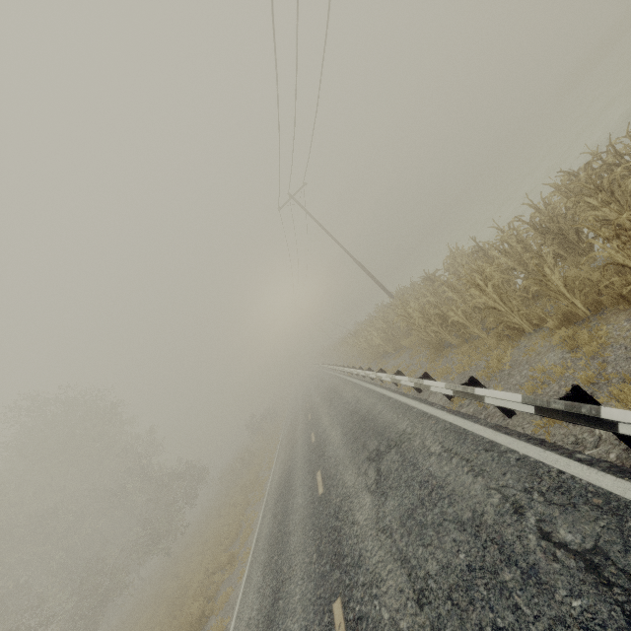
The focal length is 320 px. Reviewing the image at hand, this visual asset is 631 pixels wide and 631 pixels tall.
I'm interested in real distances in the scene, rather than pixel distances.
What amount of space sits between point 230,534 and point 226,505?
8897mm

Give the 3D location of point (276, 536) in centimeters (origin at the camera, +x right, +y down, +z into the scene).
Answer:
(-120, 683, 973)

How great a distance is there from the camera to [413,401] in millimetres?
8805

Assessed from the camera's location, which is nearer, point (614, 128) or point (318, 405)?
point (614, 128)

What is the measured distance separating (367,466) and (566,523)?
519cm

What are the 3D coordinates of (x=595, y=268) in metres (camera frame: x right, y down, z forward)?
(5.62, -0.94, 6.32)

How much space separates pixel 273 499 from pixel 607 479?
12984 millimetres

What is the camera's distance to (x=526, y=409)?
3.86m

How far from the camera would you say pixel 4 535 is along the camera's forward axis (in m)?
21.9

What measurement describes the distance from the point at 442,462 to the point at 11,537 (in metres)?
30.7

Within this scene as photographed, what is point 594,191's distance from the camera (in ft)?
17.7

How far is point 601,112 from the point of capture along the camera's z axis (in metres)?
19.7

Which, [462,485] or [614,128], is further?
[614,128]

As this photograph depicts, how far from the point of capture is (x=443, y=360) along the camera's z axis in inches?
382

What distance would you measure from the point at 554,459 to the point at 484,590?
1.69 metres

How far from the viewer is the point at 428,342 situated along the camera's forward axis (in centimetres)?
1115

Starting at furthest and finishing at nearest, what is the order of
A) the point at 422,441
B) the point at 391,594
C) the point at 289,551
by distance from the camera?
the point at 289,551, the point at 422,441, the point at 391,594

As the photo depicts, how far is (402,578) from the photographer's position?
14.1 feet

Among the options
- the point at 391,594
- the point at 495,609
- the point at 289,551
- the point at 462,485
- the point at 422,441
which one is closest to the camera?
the point at 495,609

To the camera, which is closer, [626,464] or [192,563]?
[626,464]

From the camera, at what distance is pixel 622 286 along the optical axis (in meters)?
4.88

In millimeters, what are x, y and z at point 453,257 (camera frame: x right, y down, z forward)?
(5524, -2317, 12672)
